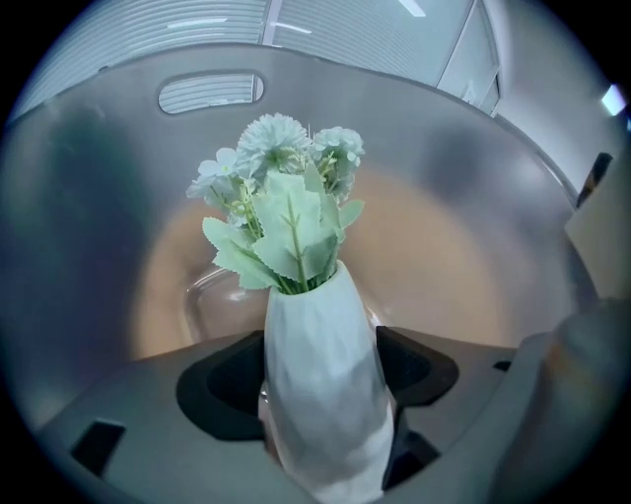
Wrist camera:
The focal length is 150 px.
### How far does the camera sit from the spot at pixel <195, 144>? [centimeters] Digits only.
37.6

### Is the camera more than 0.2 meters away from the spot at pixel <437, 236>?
yes

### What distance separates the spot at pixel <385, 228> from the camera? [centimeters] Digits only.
36.7

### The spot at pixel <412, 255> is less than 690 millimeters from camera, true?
yes

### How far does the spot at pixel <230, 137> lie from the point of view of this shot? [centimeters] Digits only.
43.1

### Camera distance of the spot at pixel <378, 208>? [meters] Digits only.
0.405

